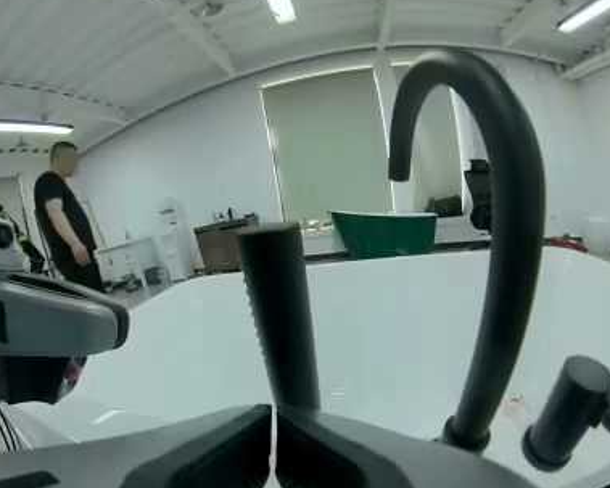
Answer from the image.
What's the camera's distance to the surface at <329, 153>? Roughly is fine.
133 in
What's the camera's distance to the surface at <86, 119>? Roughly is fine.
115 in
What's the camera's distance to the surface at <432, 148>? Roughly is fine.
127 in
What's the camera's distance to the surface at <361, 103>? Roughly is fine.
127 in
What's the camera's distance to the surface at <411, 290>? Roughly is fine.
31 in
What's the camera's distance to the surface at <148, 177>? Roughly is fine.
140 in
